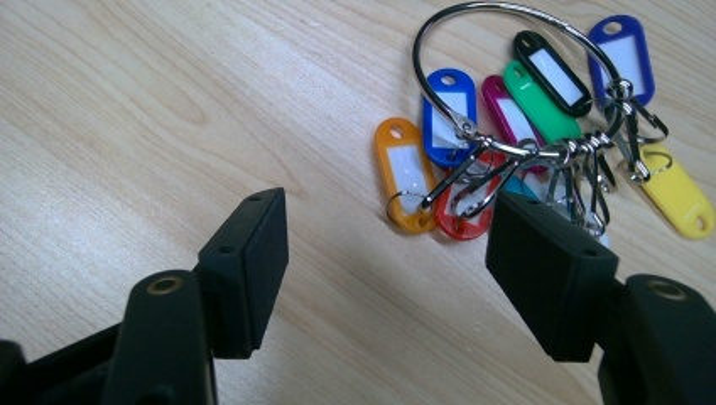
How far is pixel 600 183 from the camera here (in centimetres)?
15.0

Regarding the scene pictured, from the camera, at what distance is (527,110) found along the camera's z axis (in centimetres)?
15.6

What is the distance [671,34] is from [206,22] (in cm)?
22.3

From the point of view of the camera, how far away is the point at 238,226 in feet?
0.26

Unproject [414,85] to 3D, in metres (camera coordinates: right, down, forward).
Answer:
(0.025, -0.051, 0.160)

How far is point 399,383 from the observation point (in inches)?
5.37

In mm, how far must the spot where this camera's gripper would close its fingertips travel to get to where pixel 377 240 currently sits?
34

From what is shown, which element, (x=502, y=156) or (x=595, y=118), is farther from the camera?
(x=595, y=118)

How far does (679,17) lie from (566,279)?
201 mm

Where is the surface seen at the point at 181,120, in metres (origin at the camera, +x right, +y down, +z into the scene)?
(-0.070, -0.032, 0.145)

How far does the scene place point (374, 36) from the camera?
16.2 centimetres

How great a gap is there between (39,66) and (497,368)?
0.700 feet

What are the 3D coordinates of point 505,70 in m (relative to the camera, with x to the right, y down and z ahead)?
(0.065, -0.058, 0.161)

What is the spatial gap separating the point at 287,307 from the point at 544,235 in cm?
9.4

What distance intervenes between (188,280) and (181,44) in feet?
0.40

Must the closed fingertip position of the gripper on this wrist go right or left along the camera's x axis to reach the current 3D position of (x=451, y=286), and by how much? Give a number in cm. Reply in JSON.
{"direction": "right", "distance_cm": 2.9}

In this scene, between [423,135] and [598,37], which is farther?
[598,37]

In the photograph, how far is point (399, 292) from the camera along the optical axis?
14.3cm

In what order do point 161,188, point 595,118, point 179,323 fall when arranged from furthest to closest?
point 595,118
point 161,188
point 179,323

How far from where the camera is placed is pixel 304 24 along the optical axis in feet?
0.52

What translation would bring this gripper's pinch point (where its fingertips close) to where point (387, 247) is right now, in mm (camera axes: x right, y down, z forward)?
(3, 11, 33)

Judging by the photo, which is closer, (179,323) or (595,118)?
(179,323)

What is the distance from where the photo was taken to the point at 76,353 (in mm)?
61

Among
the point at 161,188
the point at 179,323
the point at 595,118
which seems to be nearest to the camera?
the point at 179,323

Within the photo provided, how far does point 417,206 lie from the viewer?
0.14 m

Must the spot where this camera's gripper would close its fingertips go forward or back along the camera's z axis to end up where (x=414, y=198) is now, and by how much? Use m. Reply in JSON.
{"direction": "forward", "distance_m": 0.030}

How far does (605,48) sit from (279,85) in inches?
5.87
